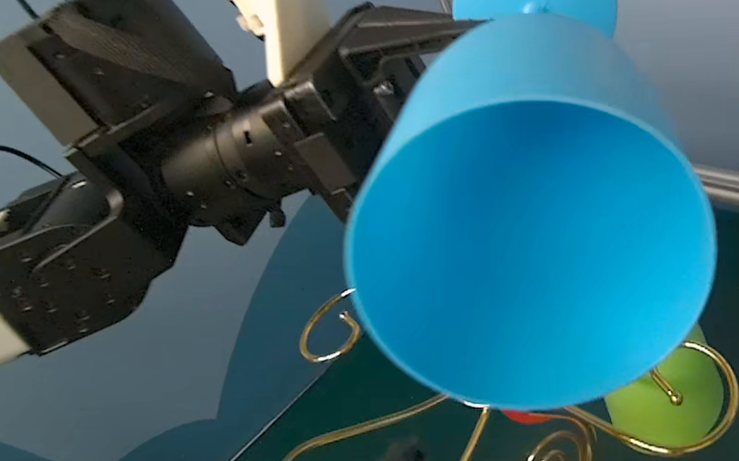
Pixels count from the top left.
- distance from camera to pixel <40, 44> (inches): 12.8
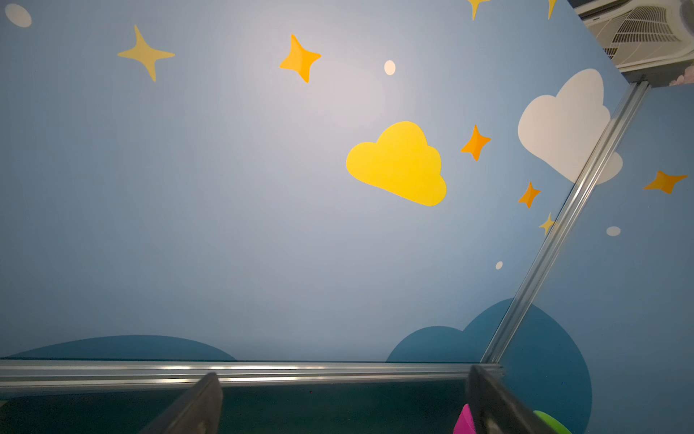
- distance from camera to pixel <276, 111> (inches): 15.1
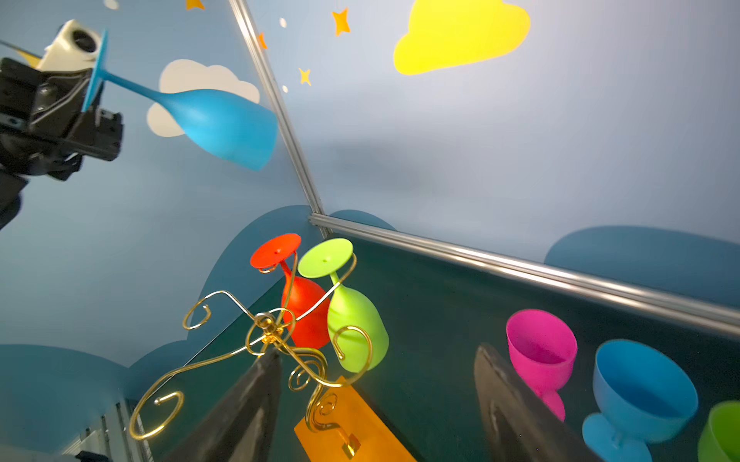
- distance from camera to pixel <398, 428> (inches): 18.2
